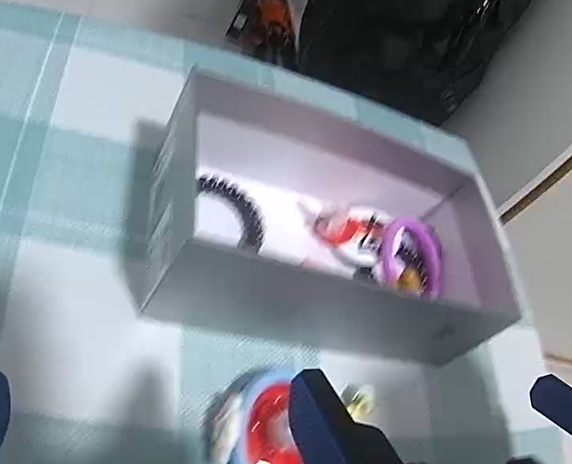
larger camera distance the point at (x=28, y=196) or the point at (x=107, y=421) = The point at (x=28, y=196)
distance camera to the point at (x=71, y=343) = 17 cm
depth to the point at (x=368, y=168) = 28 cm
the point at (x=16, y=293) depth estimate = 17 cm
